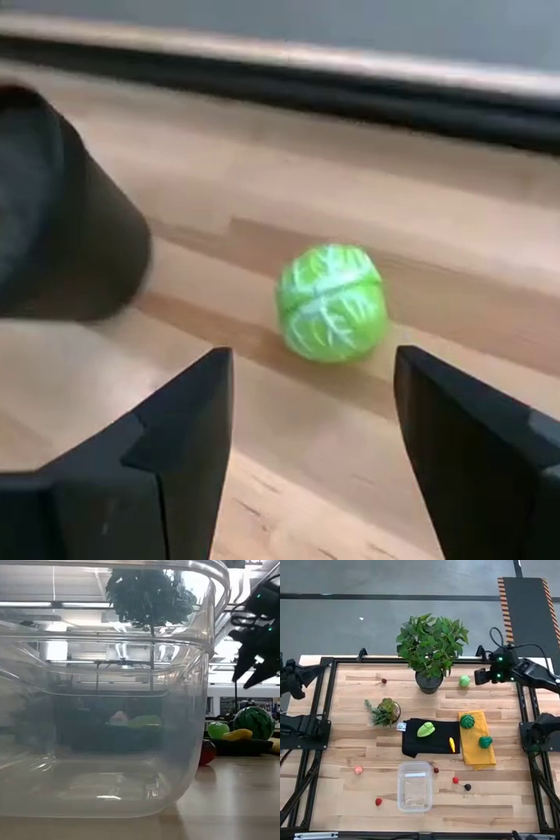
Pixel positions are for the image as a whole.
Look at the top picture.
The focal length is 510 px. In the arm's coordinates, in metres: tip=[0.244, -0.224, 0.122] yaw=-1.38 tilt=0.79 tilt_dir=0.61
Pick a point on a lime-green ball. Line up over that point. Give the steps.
Lime-green ball: pixel (335, 302)
Where the gripper would land: (410, 415)
Gap right in the image ≈ -0.021 m
Gap up in the image ≈ 0.043 m
Image right, in the arm's axes = (cos(yaw), sin(yaw)) = (cos(-1.38), sin(-1.38)) = (0.190, -0.982)
Image up, in the arm's axes = (-sin(yaw), cos(yaw)) = (0.982, 0.190)
Move = gap right * image right + gap up * image up = -0.021 * (0.190, -0.982) + 0.043 * (0.982, 0.190) = (0.038, 0.029) m
Goal = tip + move = (0.244, -0.224) + (0.038, 0.029) = (0.282, -0.195) m
Length of the move = sqrt(0.038^2 + 0.029^2) = 0.048 m
Lined up to begin with (within 0.02 m)? 0.048 >= 0.02, so no
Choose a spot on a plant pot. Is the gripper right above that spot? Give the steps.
Plant pot: pixel (2, 213)
Where the gripper would land: (410, 415)
Gap right in the image ≈ -0.167 m
Gap up in the image ≈ 0.089 m
Image right, in the arm's axes = (cos(yaw), sin(yaw)) = (cos(-1.38), sin(-1.38)) = (0.190, -0.982)
Image up, in the arm's axes = (-sin(yaw), cos(yaw)) = (0.982, 0.190)
Move = gap right * image right + gap up * image up = -0.167 * (0.190, -0.982) + 0.089 * (0.982, 0.190) = (0.056, 0.181) m
Goal = tip + move = (0.244, -0.224) + (0.056, 0.181) = (0.300, -0.043) m
Length of the move = sqrt(0.056^2 + 0.181^2) = 0.189 m
Lined up (within 0.02 m)? 0.189 >= 0.02, so no
